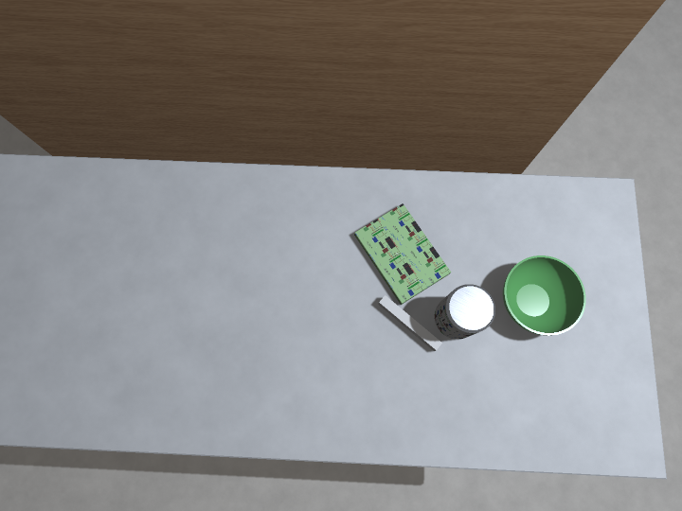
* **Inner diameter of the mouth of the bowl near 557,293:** 4.9 inches
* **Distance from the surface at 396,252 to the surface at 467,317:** 7.1 inches
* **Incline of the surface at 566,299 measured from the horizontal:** 51 deg
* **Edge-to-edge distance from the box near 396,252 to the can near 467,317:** 1.2 inches
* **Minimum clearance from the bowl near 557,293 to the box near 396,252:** 3.4 inches
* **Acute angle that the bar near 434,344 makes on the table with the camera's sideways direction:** 41 deg
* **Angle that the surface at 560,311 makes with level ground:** 46 deg
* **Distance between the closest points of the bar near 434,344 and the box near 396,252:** 0.3 inches
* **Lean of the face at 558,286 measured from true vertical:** 44 deg
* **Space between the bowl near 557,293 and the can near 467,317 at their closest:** 1.3 inches
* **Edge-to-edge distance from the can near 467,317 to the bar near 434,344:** 0.6 inches
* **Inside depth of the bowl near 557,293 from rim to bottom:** 2.1 inches
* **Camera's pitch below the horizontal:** 75 deg
